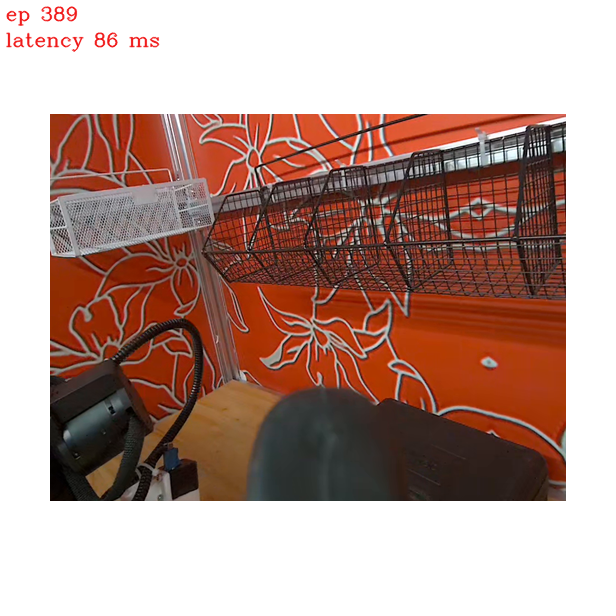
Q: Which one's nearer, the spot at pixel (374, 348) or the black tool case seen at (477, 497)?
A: Of the spot at pixel (374, 348) and the black tool case seen at (477, 497), nearest the camera position is the black tool case seen at (477, 497).
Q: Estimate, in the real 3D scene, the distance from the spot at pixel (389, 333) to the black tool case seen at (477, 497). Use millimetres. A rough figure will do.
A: The real-world distance between the spot at pixel (389, 333) and the black tool case seen at (477, 497) is approximately 260 millimetres.
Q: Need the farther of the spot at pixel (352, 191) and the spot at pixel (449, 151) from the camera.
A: Of the spot at pixel (352, 191) and the spot at pixel (449, 151), the camera is farther from the spot at pixel (352, 191).
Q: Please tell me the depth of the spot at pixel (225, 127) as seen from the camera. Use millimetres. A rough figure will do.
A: The spot at pixel (225, 127) sits 722 millimetres from the camera.
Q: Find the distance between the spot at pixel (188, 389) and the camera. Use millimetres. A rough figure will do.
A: The spot at pixel (188, 389) lies at roughly 906 millimetres from the camera.
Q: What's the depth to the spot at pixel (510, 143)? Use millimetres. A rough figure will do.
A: From where the picture was taken, the spot at pixel (510, 143) is about 370 millimetres away.
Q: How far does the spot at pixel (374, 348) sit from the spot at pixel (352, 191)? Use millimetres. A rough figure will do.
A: distance from the spot at pixel (352, 191) to the spot at pixel (374, 348) is roughly 250 millimetres
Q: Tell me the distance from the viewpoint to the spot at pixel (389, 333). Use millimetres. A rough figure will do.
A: The camera is separated from the spot at pixel (389, 333) by 601 millimetres.
